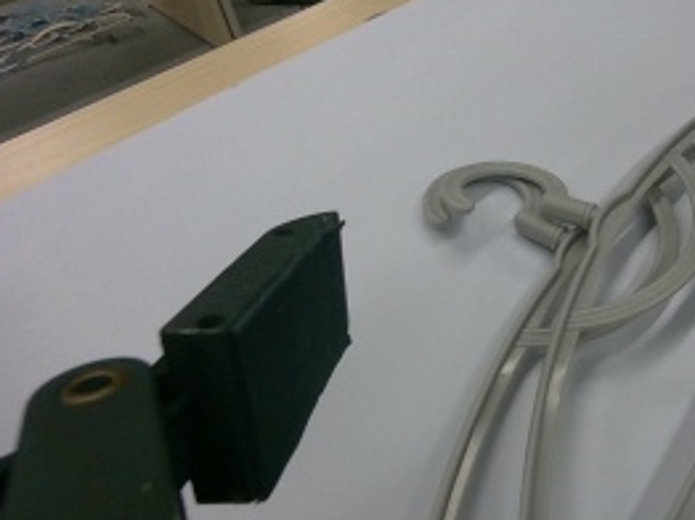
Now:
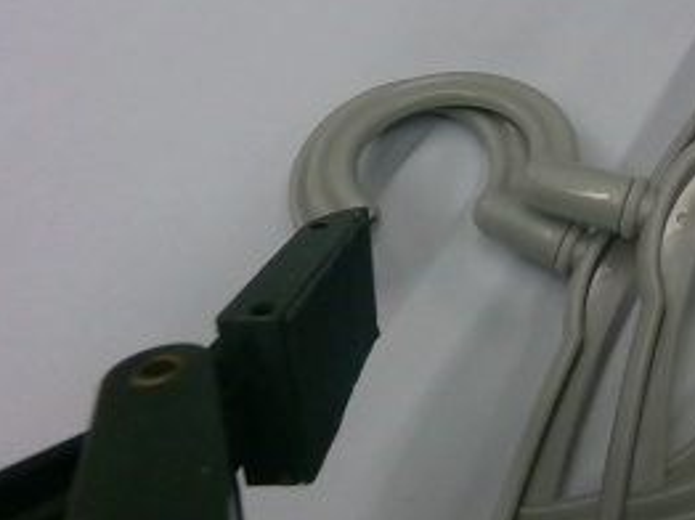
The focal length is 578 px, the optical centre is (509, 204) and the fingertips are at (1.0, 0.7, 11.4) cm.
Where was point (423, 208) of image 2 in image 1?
[486, 221]
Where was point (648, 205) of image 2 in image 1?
[594, 213]
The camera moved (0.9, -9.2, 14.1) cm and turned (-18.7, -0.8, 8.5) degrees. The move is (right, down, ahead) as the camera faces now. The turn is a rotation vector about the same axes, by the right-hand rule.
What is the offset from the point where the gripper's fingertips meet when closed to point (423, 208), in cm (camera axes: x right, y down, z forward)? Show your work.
In image 1: (486, 221)
Lens distortion: small
With the camera's turn undone = (486, 221) rotated by (18.7, 0.8, -8.5) degrees = (482, 31)
Parallax in y = 31 - 208 = -177 px
Pixels from centre = 31 - 204 = -173 px
Depth = (focal length × move down - pixels from centre × move ahead) / parallax = (578 × (-9.2) - (-173) × 14.1) / (-177) = (-5317.6 - (-2439.3)) / (-177) = -2878.3 / (-177) = 16.3 cm
Right of the camera = (x - centre x) × depth / focal length = (423 - 509) × 16.3 / 578 = -2.4 cm
Down from the camera = (y - centre y) × depth / focal length = (208 - 204) × 16.3 / 578 = 0.1 cm
From the fingertips = (right, down, depth) - fingertips = (-2.4, 0.1, 16.3) - (1.0, 0.7, 11.4) = (-3.4, -0.6, 4.9) cm
Would closing now pinch that exact spot? no
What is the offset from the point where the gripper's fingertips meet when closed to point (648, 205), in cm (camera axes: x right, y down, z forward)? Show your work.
In image 1: (594, 213)
Lens distortion: small
With the camera's turn undone = (594, 213) rotated by (18.7, 0.8, -8.5) degrees = (593, 4)
Parallax in y = 4 - 205 = -201 px
Pixels from centre = 4 - 204 = -200 px
Depth = (focal length × move down - pixels from centre × move ahead) / parallax = (578 × (-9.2) - (-200) × 14.1) / (-201) = (-5317.6 - (-2820)) / (-201) = -2497.6 / (-201) = 12.4 cm
Right of the camera = (x - centre x) × depth / focal length = (648 - 509) × 12.4 / 578 = 3.0 cm
Down from the camera = (y - centre y) × depth / focal length = (205 - 204) × 12.4 / 578 = 0.0 cm
From the fingertips = (right, down, depth) - fingertips = (3.0, 0.0, 12.4) - (1.0, 0.7, 11.4) = (2.0, -0.7, 1.0) cm
Would closing now pinch that exact spot? maybe
